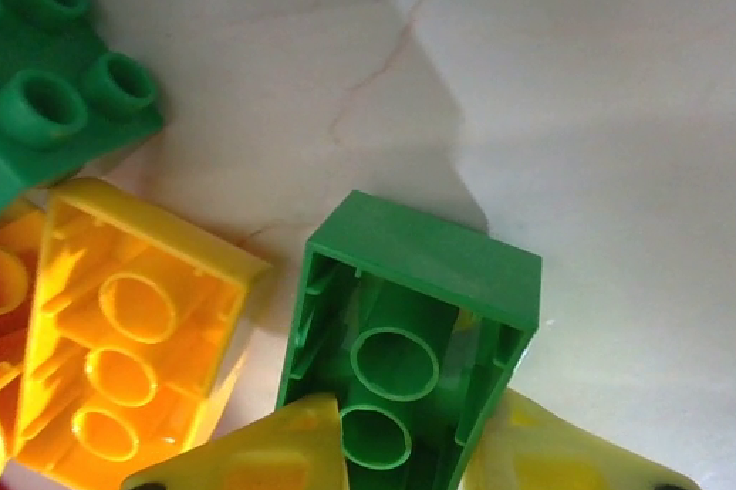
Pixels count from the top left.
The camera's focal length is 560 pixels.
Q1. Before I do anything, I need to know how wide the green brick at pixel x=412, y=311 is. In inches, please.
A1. 1.2

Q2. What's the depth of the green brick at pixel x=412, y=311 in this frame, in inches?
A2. 3.0

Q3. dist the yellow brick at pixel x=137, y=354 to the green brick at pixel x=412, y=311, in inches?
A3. 1.9

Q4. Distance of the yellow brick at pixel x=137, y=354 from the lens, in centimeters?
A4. 9.1

